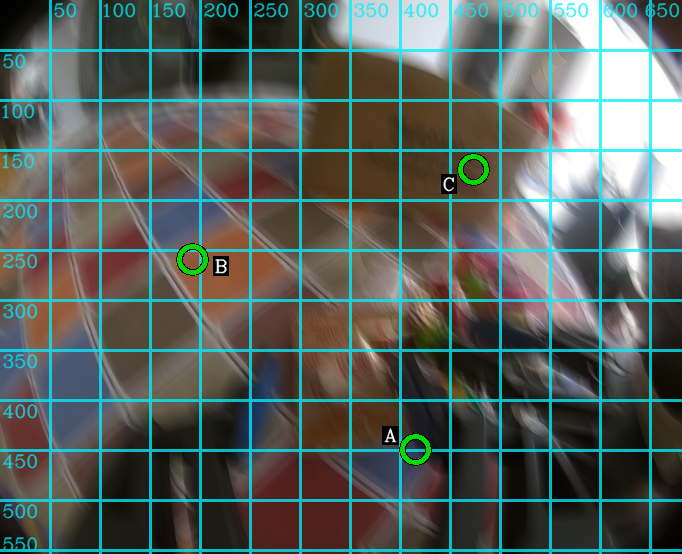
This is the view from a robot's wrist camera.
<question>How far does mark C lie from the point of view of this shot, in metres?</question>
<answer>Estimated at 0.209 meters.</answer>
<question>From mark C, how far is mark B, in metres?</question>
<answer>I get 0.257 meters.</answer>
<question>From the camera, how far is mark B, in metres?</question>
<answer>0.172 meters or so.</answer>
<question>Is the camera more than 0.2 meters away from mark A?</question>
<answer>no</answer>
